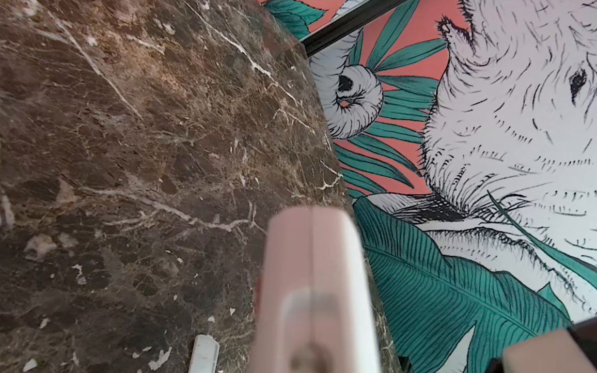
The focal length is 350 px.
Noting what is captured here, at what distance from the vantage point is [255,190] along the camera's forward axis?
0.425 meters

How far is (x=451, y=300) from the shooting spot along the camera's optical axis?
72.2 centimetres

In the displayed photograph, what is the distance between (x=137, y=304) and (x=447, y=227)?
656 mm

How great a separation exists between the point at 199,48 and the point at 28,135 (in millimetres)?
241

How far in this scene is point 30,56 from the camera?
9.38 inches

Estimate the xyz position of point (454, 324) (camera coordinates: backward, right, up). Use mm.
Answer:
(-718, 337, -279)

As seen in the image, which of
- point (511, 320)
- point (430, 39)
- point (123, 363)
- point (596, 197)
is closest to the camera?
point (123, 363)

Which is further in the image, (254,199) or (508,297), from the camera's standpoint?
(508,297)

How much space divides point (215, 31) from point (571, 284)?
74.2 cm

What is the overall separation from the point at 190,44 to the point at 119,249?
0.248m

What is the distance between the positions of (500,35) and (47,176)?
795 millimetres

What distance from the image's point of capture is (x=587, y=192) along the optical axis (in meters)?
0.626

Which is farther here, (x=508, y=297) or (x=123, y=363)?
(x=508, y=297)

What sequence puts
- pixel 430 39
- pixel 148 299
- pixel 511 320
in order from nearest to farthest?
pixel 148 299 → pixel 511 320 → pixel 430 39

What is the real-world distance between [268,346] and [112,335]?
19.5 cm

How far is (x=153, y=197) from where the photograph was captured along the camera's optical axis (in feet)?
0.935

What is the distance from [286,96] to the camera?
2.018 feet

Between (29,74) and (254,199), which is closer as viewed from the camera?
(29,74)

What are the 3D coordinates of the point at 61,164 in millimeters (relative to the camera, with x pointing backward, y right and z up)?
(-230, -150, 12)

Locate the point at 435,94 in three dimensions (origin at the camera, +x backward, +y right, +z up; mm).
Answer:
(-759, 300, 184)

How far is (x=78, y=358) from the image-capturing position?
0.198 m

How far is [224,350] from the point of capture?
11.63 inches

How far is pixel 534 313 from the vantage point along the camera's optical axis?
25.71 inches
